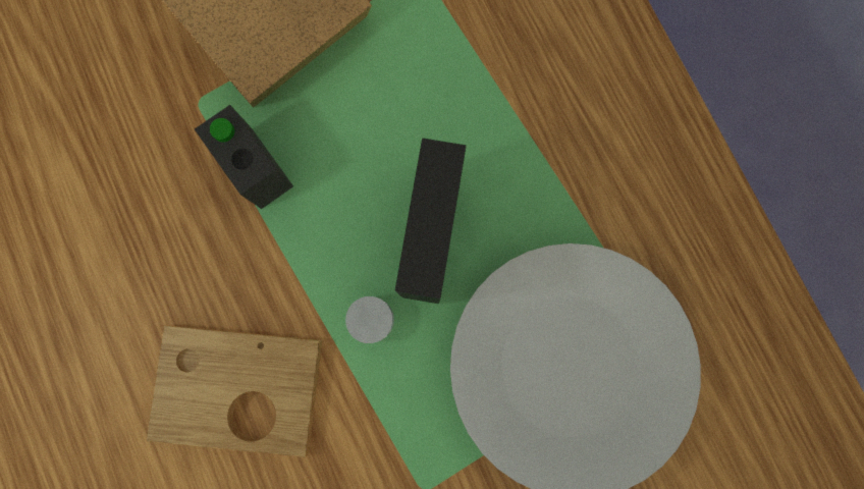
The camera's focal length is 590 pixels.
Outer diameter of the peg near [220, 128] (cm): 1.6 cm
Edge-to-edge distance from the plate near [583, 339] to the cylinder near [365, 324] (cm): 4.8 cm
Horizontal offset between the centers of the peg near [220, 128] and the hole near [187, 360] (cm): 17.1 cm
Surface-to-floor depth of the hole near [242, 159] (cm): 0.7 cm
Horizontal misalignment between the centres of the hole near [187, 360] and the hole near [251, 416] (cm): 6.6 cm
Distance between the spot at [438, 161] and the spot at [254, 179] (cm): 13.9 cm
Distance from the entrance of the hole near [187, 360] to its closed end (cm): 0.5 cm
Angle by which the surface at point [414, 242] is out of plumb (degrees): 90 deg
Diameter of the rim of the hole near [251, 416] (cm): 3.7 cm
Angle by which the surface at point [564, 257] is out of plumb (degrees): 66 deg
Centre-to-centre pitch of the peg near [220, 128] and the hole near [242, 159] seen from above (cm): 2.5 cm
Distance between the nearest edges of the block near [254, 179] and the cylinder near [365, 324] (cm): 10.8 cm
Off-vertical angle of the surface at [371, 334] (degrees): 90 deg
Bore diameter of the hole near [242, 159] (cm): 1.6 cm
